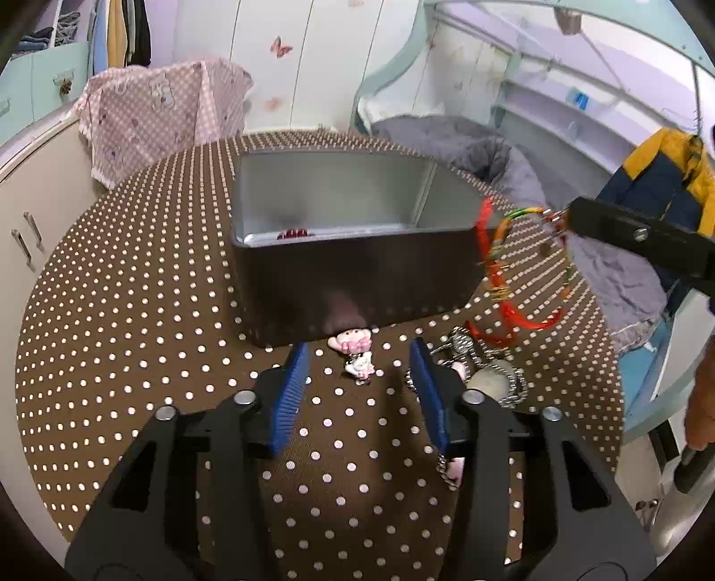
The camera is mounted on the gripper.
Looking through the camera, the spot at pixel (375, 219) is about 21.4 centimetres away.
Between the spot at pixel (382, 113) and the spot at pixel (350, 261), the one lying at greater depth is the spot at pixel (382, 113).
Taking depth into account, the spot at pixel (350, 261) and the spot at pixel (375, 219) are 11.5 centimetres apart.
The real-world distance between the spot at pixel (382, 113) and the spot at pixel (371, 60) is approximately 36.1 centimetres.
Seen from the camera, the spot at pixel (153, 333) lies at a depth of 12.0 centimetres.
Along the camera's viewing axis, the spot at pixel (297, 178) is 16.7 centimetres out.
